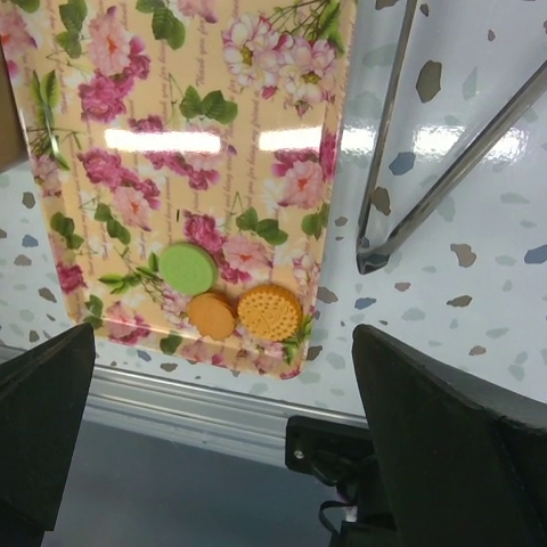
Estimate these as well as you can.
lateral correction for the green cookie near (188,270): left
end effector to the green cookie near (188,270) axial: 14.0 cm
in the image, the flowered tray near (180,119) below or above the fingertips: above
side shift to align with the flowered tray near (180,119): 2.8 cm to the left
